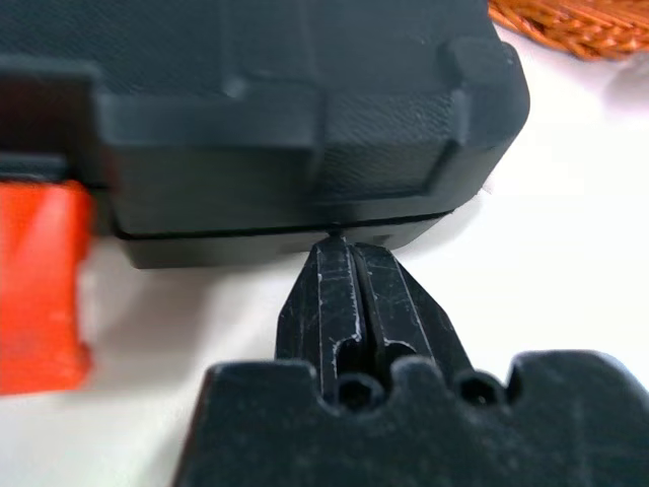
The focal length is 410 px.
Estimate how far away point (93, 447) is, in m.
0.092
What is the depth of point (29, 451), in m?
0.089
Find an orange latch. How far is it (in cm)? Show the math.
Pixel: (44, 217)
Edge pixels: (45, 184), (45, 390)
Size in the image = 390 - 184 = 206 px
Physical size ~ 3.5 cm
Depth = focal length * physical size / size in the image = 410 * 3.5 / 206 = 7.0 cm
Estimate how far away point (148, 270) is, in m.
0.113
